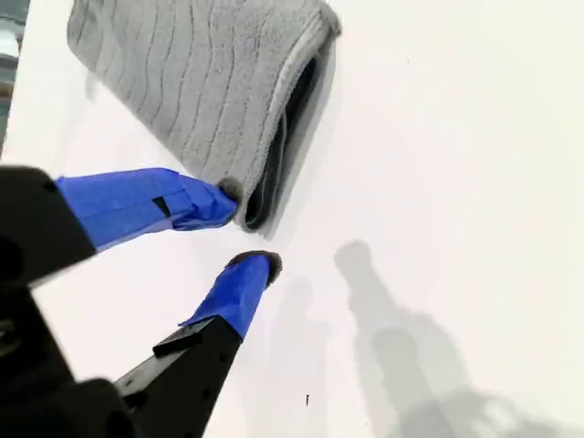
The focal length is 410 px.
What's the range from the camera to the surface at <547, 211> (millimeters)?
129mm
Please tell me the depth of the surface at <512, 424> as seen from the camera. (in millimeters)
134mm
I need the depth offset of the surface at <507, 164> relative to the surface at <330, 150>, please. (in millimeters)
-52mm
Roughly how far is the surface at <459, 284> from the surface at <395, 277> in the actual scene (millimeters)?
26mm
